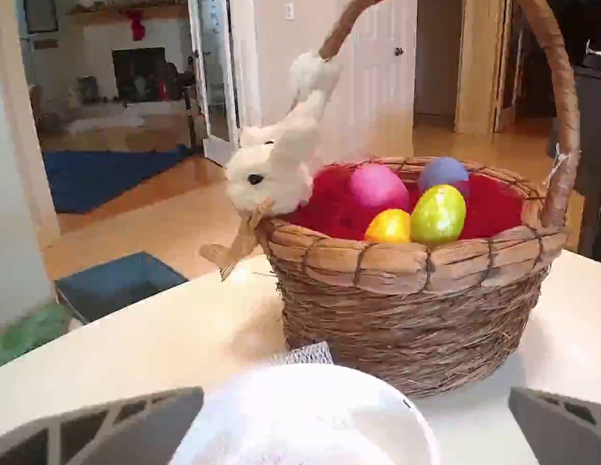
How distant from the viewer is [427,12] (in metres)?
4.78

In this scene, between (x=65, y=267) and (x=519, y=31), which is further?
(x=519, y=31)

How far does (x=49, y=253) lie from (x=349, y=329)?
2.70 m

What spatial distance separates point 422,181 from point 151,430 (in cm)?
32.1

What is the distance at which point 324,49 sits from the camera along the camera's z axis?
360 millimetres

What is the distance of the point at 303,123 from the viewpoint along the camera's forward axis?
33.0cm

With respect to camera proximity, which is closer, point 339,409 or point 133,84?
point 339,409

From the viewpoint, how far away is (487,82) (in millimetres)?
4634

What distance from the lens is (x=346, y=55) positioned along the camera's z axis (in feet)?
10.27

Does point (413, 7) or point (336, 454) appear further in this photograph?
point (413, 7)

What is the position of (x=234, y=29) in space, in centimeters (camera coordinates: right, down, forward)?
(-48.6, -146.5, 343.3)

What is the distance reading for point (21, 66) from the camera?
94.14 inches

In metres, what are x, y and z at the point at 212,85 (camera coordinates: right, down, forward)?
(-0.740, -1.225, 3.985)

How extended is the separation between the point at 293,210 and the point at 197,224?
2605mm

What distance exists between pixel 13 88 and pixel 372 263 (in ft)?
8.84

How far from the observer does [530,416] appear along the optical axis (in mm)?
92

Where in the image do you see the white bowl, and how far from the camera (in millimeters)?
(425,463), 220 millimeters

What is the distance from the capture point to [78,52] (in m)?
5.02
